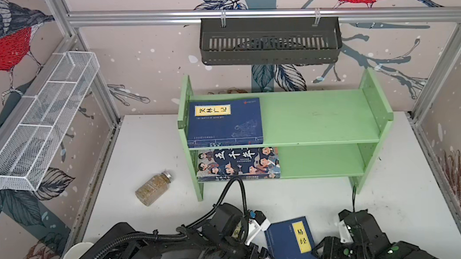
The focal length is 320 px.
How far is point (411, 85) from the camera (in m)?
1.175
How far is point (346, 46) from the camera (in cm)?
104.9
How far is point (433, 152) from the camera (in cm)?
117.0
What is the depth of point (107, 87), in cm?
116.4
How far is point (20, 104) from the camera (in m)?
0.759
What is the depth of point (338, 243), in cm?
78.5
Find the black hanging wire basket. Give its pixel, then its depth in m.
(225, 41), 0.953 m
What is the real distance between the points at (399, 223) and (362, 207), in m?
0.113
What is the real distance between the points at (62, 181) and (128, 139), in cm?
28.3
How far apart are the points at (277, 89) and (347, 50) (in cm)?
28.2
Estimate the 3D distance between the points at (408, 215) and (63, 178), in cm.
105.1
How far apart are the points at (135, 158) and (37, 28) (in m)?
0.470
